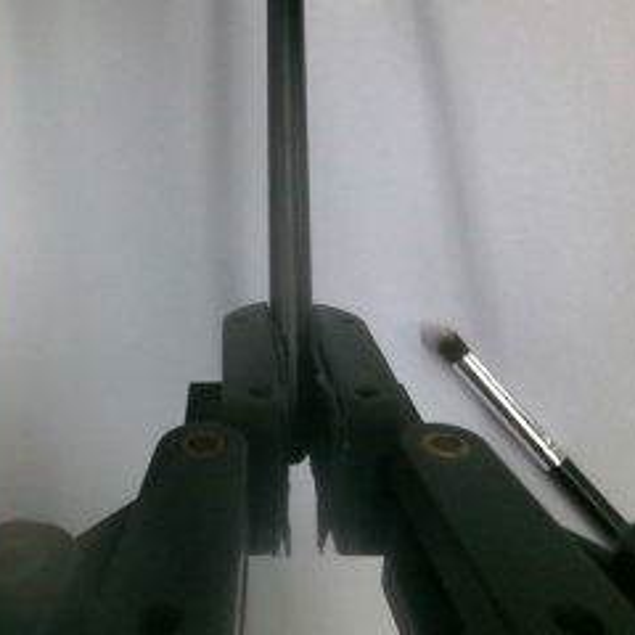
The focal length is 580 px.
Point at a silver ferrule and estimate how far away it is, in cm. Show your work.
Pixel: (477, 377)
Edge pixels: (460, 358), (557, 464)
Span in pixels = √((557 - 460)² + (464 - 358)²) = 144 px
True span ≈ 4.1 cm
Depth = focal length × true span / span in pixels = 580 × 4.1 / 144 = 16.5 cm
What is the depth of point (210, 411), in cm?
8.6
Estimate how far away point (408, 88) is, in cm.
19.4
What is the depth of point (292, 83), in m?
0.10
